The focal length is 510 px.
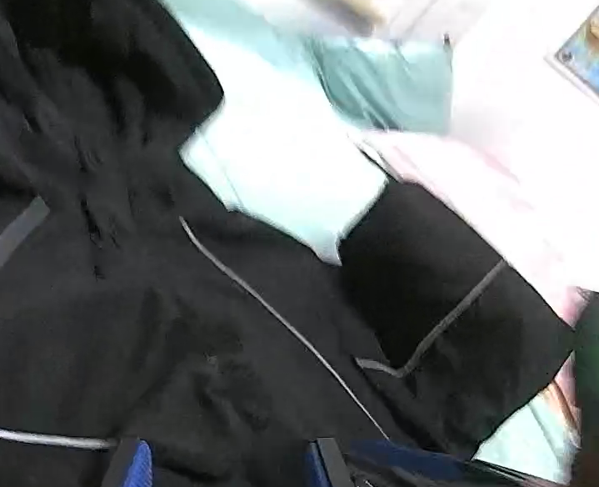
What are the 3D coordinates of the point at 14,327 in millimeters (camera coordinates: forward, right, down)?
(235, -146, 40)

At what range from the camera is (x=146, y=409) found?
254 millimetres

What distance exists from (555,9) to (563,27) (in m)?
0.05

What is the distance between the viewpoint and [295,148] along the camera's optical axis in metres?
0.76

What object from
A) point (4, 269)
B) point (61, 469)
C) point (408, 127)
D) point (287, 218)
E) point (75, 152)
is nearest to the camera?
point (61, 469)

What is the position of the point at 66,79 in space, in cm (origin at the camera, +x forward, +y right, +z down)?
(42.9, -21.0, -15.9)

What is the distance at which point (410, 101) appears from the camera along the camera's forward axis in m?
1.08

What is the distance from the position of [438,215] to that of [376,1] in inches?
36.52

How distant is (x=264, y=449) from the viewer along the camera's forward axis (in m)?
0.28

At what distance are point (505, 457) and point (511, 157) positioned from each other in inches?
34.81

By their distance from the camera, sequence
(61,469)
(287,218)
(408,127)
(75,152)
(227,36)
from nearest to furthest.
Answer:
(61,469) < (75,152) < (287,218) < (227,36) < (408,127)

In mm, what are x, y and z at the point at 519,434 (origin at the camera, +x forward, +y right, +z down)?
(574, 282, 227)

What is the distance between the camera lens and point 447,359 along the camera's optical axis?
0.44 m

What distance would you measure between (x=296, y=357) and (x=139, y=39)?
13.31 inches

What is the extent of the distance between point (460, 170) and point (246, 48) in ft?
1.52

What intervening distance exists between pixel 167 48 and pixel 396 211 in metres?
0.27

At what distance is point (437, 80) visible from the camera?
3.568 ft

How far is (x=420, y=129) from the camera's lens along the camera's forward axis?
1.12 m

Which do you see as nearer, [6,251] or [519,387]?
[6,251]

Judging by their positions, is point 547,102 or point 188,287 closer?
point 188,287

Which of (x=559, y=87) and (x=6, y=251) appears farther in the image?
(x=559, y=87)

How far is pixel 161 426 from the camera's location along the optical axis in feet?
0.82

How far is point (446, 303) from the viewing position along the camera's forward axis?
43.7 cm
